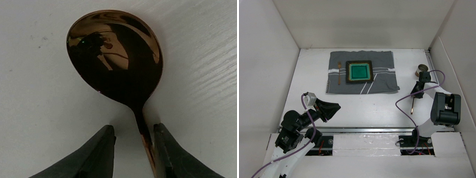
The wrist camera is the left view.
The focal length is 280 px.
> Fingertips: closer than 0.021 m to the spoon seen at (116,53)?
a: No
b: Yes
a
